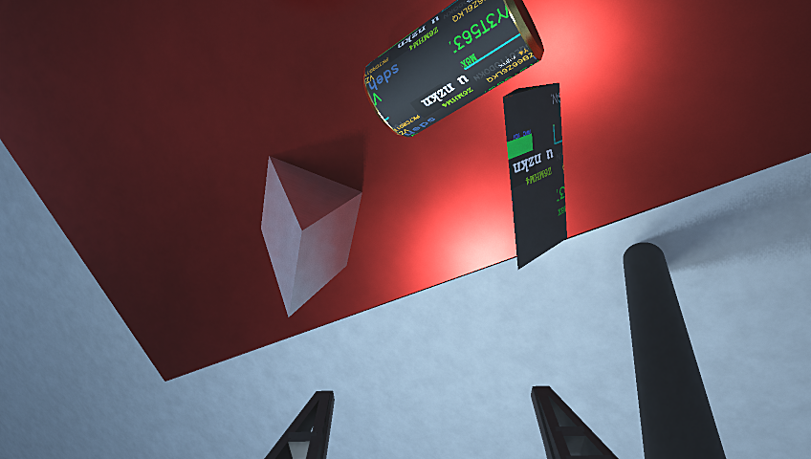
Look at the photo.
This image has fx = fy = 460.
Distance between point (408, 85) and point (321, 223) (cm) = 13.5
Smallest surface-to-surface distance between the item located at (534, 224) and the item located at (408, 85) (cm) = 0.9
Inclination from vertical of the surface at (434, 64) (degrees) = 89
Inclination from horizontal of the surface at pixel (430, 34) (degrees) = 37
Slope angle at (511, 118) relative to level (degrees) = 64
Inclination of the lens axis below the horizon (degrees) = 60
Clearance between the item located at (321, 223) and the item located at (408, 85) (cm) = 8.7
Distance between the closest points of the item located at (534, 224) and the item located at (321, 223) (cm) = 15.5
